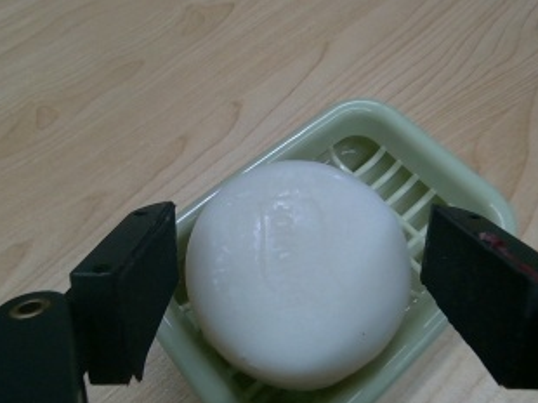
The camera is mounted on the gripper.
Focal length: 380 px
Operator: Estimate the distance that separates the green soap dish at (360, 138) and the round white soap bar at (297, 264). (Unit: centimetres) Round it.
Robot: 8 centimetres or so.
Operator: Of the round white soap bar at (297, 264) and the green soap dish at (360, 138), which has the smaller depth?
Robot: The closer one is the round white soap bar.
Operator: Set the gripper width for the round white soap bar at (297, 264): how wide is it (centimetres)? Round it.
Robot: About 6 centimetres.
